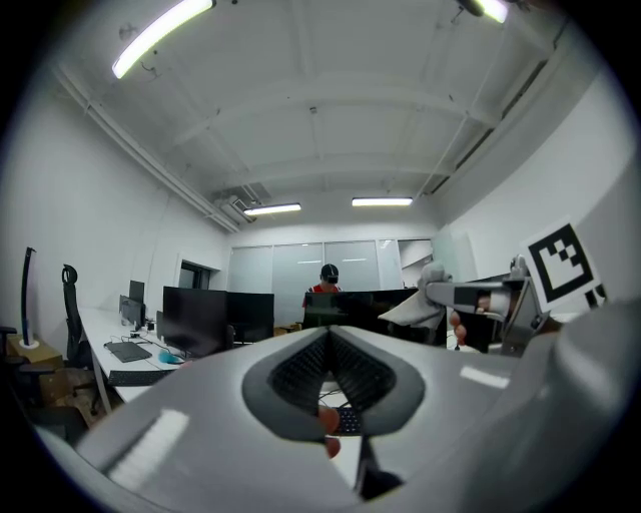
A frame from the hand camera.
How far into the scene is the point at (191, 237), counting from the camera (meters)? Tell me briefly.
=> Estimated at 2.54 m.
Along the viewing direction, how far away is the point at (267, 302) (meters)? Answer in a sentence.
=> The depth is 1.08 m.
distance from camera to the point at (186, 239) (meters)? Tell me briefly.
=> About 2.41 m.
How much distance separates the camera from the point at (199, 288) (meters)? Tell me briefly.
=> Looks like 2.91 m.
